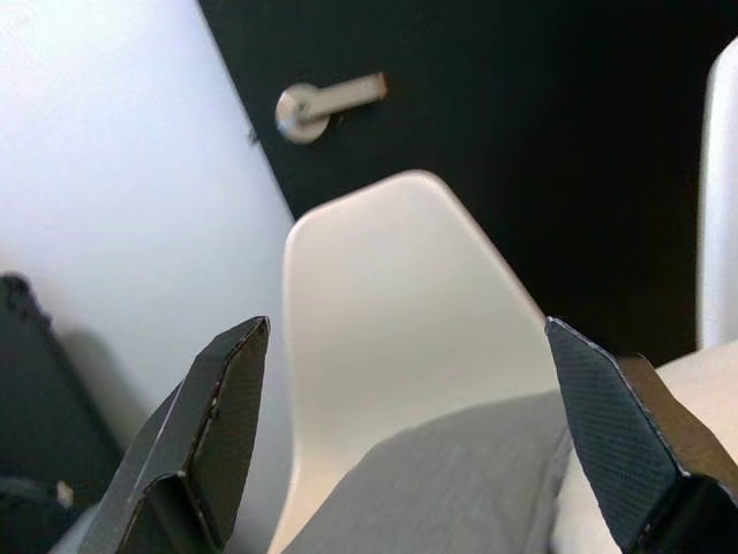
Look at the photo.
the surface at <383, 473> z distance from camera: 42.3 cm
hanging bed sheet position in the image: can't see any hanging bed sheet
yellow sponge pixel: not in this picture
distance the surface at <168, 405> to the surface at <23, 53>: 81.5 cm
